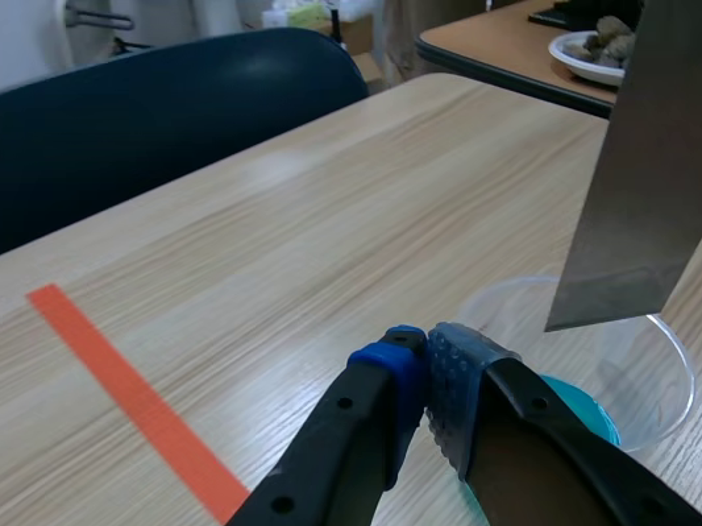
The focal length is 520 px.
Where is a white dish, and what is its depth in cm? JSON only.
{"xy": [606, 75], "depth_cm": 58.9}
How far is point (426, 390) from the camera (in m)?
0.113
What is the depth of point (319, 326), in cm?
33.3
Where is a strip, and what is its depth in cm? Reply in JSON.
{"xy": [190, 458], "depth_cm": 26.5}
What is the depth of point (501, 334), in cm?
24.7
